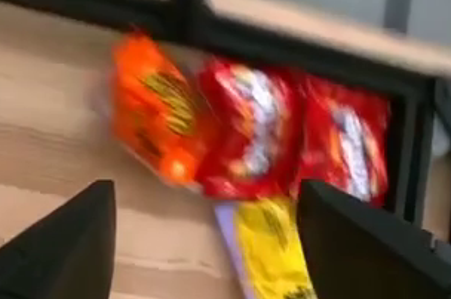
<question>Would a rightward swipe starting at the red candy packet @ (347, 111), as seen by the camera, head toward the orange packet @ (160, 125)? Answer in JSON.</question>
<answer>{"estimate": "no"}</answer>
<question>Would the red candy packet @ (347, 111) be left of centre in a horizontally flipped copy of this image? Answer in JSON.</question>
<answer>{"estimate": "yes"}</answer>
